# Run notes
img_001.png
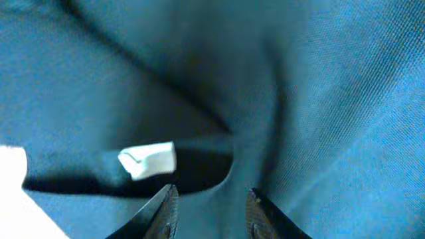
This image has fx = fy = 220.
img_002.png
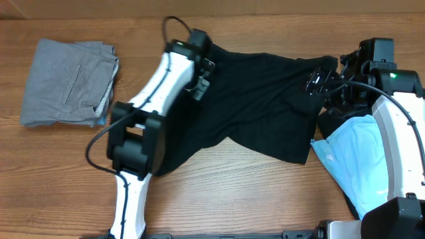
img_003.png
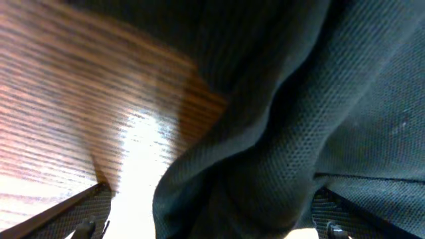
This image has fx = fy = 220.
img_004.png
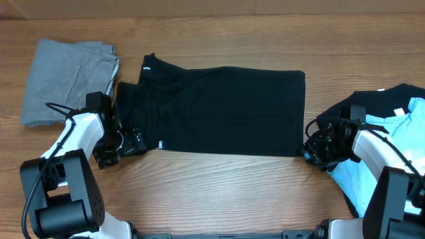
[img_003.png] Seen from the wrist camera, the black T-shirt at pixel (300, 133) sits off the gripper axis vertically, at 0.04 metres up.
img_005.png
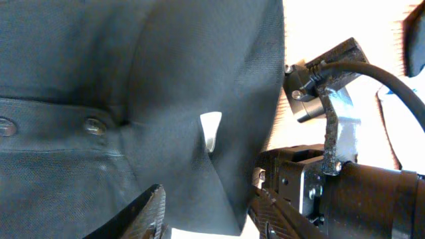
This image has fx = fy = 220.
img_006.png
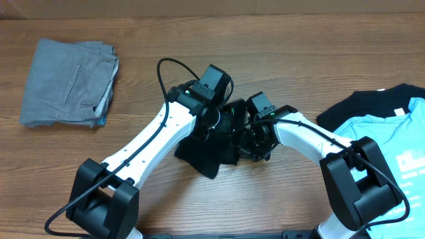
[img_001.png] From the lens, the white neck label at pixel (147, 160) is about 0.13 metres away.
